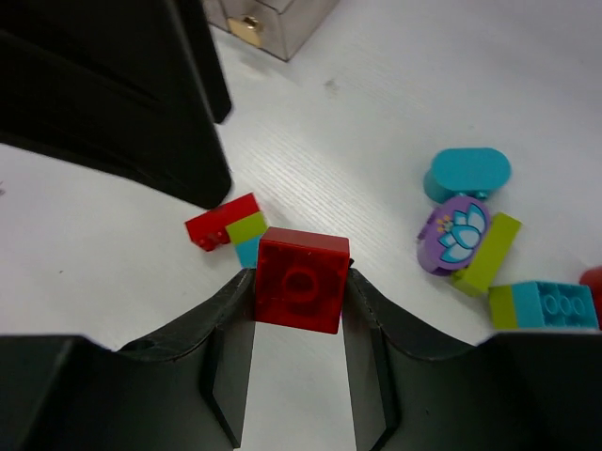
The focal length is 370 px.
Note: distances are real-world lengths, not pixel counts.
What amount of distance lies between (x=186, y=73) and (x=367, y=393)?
90mm

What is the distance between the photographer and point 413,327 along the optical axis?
3.33 inches

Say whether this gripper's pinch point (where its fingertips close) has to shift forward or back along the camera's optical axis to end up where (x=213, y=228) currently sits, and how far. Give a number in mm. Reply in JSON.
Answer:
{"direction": "forward", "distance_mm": 157}

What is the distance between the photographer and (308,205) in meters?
0.337

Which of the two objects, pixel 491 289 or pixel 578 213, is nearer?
pixel 491 289

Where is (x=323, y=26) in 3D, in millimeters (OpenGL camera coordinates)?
(27, 213, -398)

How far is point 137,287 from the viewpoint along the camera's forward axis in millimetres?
330

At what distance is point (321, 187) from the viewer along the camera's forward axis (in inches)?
13.41

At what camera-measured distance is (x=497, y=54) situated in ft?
1.194

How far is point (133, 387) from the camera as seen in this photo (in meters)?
0.048

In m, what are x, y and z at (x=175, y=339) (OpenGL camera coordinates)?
(-0.026, -0.024, -0.078)

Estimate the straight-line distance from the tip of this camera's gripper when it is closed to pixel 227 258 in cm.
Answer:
19.1

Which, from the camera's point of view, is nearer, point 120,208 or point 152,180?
point 152,180

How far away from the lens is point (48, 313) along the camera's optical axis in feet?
1.087

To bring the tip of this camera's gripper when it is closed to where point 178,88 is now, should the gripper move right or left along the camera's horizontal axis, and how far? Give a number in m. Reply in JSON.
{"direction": "left", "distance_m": 0.031}

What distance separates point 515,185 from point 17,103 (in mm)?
348

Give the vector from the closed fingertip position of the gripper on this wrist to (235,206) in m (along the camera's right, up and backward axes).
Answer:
(-0.052, 0.036, -0.162)

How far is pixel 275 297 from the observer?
0.132 m

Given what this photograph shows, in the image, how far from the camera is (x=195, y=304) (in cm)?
32.0

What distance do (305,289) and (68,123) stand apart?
0.087m

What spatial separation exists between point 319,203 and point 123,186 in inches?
7.63

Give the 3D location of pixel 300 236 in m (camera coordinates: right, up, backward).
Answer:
(0.001, -0.005, -0.139)

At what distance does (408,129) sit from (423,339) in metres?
0.307

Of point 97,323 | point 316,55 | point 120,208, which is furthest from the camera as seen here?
point 316,55

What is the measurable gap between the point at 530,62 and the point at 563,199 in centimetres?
14.4

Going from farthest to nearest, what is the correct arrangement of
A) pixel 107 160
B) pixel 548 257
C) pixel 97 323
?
pixel 97 323 > pixel 548 257 > pixel 107 160

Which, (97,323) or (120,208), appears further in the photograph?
(120,208)
